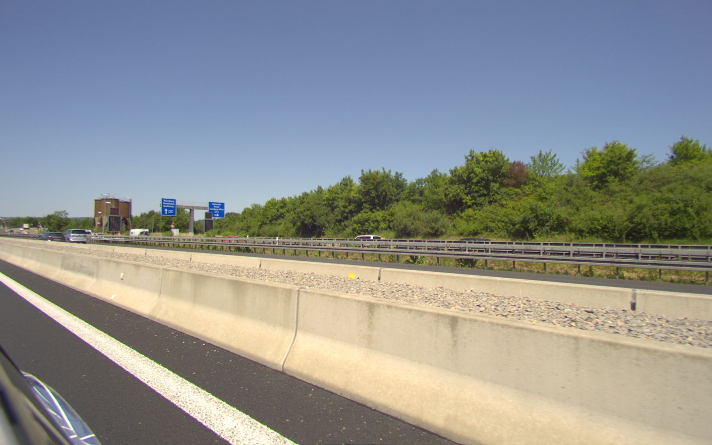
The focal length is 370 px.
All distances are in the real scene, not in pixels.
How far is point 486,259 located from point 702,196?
26.2 m

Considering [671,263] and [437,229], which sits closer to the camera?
[671,263]

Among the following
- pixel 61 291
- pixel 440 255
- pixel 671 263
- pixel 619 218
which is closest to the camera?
pixel 61 291

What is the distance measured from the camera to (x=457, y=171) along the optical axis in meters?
51.4

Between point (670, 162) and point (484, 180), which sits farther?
point (484, 180)

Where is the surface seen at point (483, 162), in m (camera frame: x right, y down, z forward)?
(17.84, -7.61, 49.55)

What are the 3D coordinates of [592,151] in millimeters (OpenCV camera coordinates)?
(28872, -8094, 44084)

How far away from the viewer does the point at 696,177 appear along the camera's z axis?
33.5 meters

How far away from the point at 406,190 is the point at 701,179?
3342 centimetres

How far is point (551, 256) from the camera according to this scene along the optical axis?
1874cm

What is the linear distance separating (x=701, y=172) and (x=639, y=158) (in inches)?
270

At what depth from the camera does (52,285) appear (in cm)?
994

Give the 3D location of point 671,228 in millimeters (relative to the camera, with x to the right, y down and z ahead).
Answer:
(26933, 610, 31007)

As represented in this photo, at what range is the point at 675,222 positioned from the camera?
101ft

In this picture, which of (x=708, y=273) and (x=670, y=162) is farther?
(x=670, y=162)

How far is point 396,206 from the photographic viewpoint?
58.4m

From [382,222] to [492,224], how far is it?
19675 mm

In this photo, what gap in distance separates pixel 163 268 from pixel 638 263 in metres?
16.3

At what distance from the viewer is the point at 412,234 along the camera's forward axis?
52.8 metres

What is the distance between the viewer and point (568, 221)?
37516 millimetres

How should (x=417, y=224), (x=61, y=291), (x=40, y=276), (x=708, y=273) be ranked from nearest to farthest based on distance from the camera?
1. (x=61, y=291)
2. (x=40, y=276)
3. (x=708, y=273)
4. (x=417, y=224)

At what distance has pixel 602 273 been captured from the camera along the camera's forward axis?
15415mm

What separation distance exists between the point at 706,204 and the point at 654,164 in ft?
29.2
